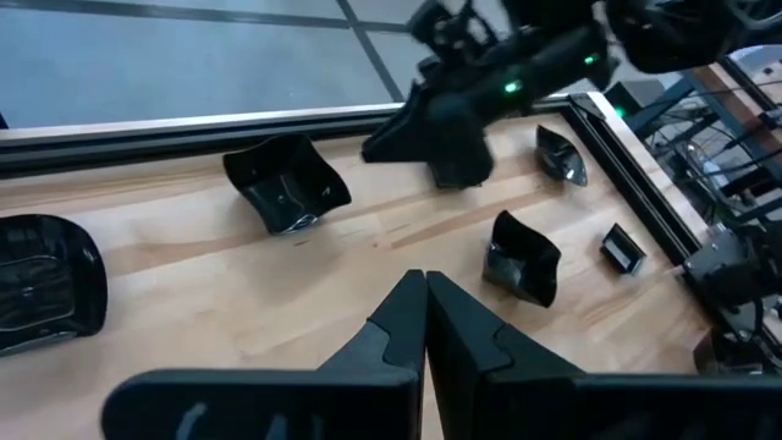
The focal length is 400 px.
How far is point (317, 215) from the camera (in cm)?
36.0
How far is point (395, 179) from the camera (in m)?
0.443
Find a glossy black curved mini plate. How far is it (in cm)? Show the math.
Location: (53, 273)
Edge pixels: (53, 216), (53, 341)
Span in pixels = 341 − 216 = 125 px
True span ≈ 8.3 cm
Distance from the camera = focal length × true span / span in pixels = 400 × 8.3 / 125 = 26.6 cm
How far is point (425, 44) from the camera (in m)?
0.290
